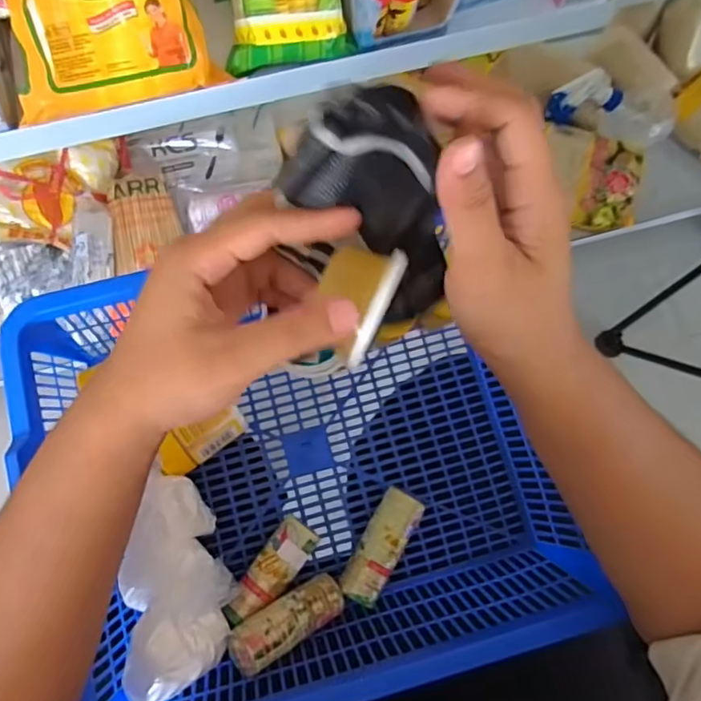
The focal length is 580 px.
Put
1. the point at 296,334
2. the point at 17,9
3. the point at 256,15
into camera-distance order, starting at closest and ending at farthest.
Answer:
the point at 296,334, the point at 17,9, the point at 256,15

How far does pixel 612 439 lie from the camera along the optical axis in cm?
29.7

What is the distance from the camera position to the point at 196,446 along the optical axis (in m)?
0.38

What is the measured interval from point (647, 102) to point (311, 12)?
2.370ft

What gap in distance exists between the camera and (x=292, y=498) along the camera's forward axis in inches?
16.79

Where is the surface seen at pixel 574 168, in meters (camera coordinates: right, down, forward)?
(0.330, -0.274, 0.903)

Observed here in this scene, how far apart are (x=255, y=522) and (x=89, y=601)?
154 mm

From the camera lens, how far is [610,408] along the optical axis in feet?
0.97

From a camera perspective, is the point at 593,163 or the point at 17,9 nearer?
the point at 17,9

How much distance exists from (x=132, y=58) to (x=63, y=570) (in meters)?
0.31

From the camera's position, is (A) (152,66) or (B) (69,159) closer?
(A) (152,66)

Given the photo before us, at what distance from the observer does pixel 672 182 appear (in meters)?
0.96

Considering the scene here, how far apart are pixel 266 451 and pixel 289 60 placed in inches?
11.35

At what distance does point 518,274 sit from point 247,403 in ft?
0.81

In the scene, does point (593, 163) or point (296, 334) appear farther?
point (593, 163)

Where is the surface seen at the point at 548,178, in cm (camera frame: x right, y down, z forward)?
(8.2, -7.3, 25.5)

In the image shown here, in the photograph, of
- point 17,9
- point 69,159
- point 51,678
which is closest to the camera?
point 51,678

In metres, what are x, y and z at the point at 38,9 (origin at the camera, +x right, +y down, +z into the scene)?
(-0.189, -0.206, 0.324)

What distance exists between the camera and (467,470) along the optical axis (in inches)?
17.59

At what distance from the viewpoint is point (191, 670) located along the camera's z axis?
0.34 meters

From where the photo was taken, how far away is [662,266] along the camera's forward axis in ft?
3.63

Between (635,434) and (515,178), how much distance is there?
0.453 ft

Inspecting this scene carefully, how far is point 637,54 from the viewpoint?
3.076ft
